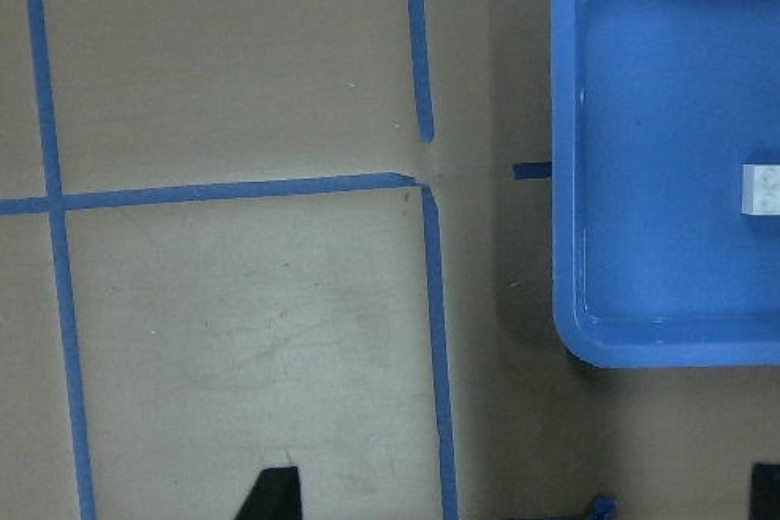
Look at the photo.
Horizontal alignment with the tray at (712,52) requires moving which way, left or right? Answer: Right.
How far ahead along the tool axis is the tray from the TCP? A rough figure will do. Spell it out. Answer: Thirty-three centimetres.
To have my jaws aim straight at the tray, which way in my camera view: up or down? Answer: Up.
